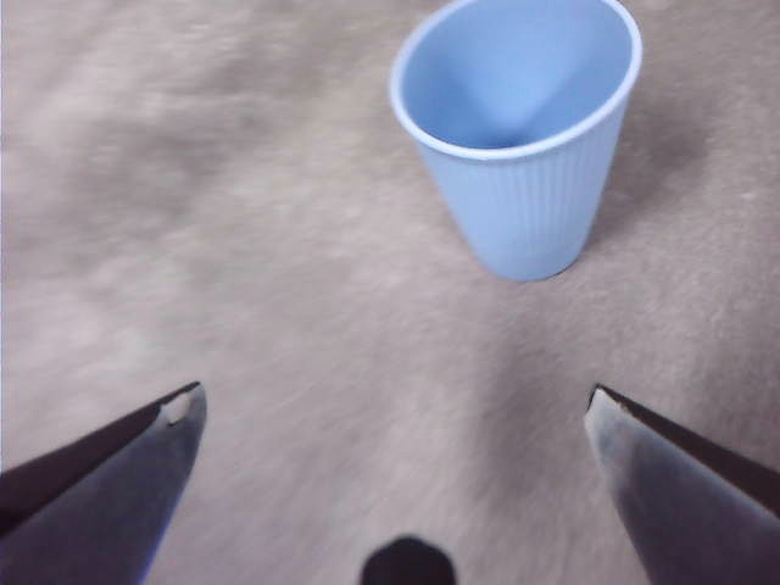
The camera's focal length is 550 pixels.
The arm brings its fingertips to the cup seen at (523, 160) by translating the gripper 3.9 cm right, 4.8 cm up and 6.0 cm forward.
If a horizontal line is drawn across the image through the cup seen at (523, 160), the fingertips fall below it.
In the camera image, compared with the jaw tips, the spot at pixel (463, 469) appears lower.
